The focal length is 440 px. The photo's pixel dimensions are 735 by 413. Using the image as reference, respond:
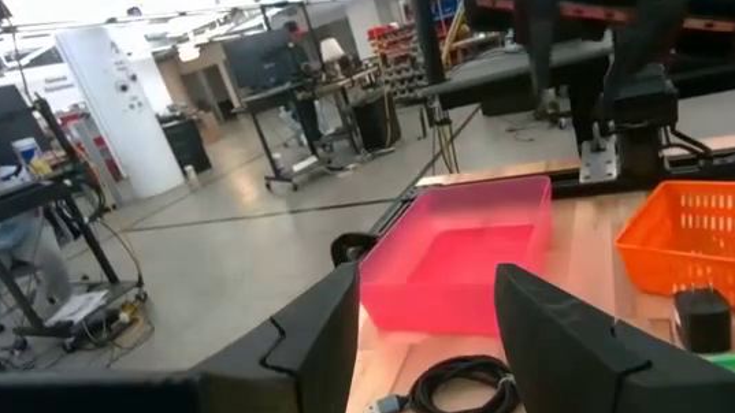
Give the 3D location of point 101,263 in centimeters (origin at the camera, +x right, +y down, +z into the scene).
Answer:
(-178.1, 38.2, 304.7)

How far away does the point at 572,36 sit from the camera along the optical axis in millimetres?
319

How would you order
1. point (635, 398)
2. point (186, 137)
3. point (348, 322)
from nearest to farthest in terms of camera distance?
1. point (635, 398)
2. point (348, 322)
3. point (186, 137)

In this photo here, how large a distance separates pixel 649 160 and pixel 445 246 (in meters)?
0.299

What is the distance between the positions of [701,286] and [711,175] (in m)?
0.258

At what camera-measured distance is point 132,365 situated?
2.262 m

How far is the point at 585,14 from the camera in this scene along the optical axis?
0.991ft

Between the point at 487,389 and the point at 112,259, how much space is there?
3.872 meters

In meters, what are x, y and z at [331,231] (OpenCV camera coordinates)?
(-0.242, 0.175, 3.095)

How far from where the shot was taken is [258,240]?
3.389 meters

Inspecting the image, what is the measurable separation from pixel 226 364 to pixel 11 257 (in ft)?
11.420

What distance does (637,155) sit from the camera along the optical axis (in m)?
0.582

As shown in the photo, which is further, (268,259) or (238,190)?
(238,190)

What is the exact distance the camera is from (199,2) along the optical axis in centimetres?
478.3

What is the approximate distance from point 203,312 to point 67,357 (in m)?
0.770

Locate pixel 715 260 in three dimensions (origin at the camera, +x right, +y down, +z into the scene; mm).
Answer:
(285, 44, 346)

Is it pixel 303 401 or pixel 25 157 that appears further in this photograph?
pixel 25 157

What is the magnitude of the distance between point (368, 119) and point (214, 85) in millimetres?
2174

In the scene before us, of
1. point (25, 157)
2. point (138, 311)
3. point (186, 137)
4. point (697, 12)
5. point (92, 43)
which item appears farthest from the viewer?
point (186, 137)

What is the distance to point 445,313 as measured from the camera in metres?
0.431

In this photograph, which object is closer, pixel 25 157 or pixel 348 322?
pixel 348 322

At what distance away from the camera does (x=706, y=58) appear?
11.42 inches

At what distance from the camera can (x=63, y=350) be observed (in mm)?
2626
